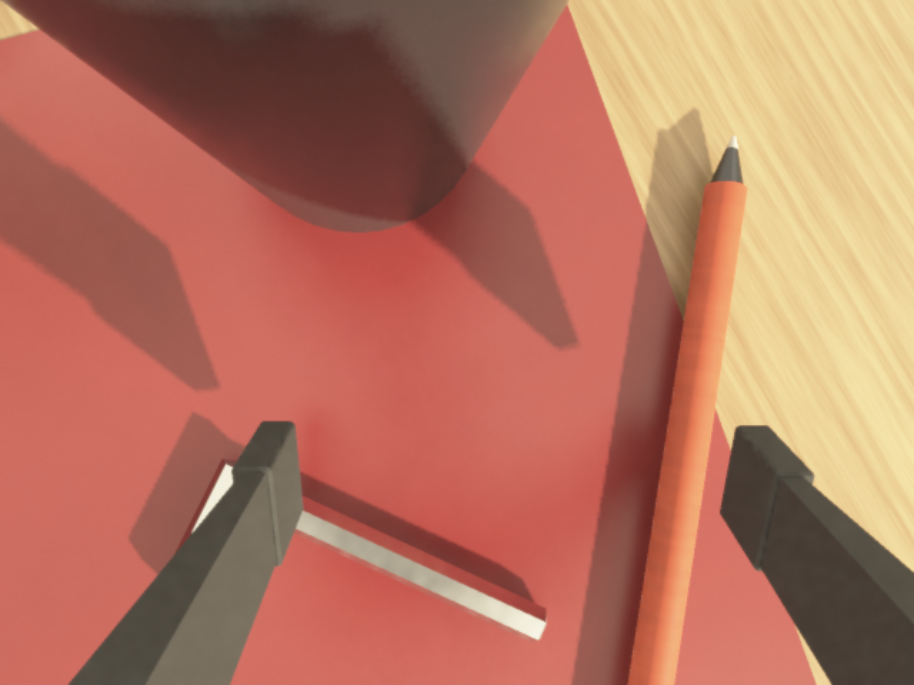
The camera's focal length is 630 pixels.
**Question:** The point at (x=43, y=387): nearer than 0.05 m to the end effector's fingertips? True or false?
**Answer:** False.

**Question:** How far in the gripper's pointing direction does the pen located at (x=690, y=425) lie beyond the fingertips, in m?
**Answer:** 0.017

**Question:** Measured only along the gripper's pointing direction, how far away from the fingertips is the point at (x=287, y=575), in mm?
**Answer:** 6

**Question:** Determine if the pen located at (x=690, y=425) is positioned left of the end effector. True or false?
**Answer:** False.

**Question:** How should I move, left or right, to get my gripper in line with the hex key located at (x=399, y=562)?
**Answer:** left

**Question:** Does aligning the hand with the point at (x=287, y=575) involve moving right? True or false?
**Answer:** False.

